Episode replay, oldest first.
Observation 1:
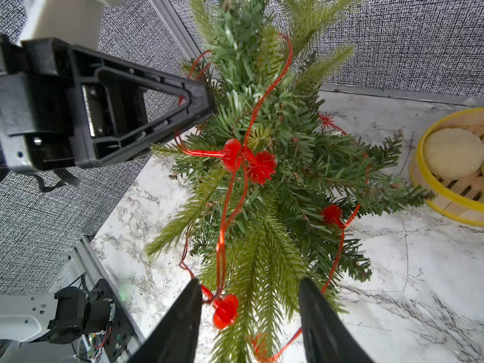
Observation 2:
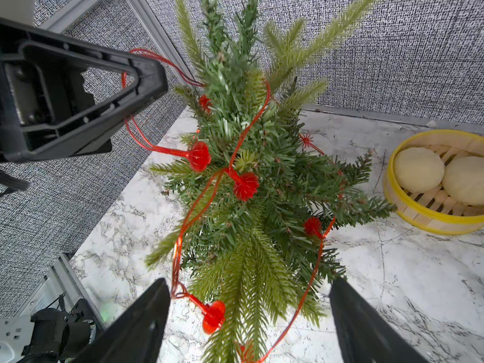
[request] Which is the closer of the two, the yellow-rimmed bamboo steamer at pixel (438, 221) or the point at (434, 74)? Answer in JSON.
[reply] {"estimate": "yellow-rimmed bamboo steamer at pixel (438, 221)"}
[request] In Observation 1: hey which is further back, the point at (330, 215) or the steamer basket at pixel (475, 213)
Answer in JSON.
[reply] {"estimate": "steamer basket at pixel (475, 213)"}
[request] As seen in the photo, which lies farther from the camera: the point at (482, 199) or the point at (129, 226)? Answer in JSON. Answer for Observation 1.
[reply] {"estimate": "point at (129, 226)"}
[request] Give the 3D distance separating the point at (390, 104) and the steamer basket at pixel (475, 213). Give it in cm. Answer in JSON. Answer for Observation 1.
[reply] {"estimate_cm": 26.6}
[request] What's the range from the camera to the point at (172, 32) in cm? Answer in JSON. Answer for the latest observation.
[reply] {"estimate_cm": 69.5}
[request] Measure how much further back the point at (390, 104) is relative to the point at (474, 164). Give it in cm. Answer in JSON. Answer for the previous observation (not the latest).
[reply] {"estimate_cm": 15.4}
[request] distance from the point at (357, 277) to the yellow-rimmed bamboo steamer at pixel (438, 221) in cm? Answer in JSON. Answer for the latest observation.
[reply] {"estimate_cm": 15.2}
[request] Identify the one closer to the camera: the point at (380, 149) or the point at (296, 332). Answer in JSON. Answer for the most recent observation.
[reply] {"estimate": "point at (296, 332)"}
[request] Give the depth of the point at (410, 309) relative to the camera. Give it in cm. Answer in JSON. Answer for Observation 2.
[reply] {"estimate_cm": 31.3}
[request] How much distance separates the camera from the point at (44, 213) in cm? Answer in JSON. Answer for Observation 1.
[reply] {"estimate_cm": 65.4}
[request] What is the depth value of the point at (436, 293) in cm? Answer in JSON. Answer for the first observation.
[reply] {"estimate_cm": 29.2}
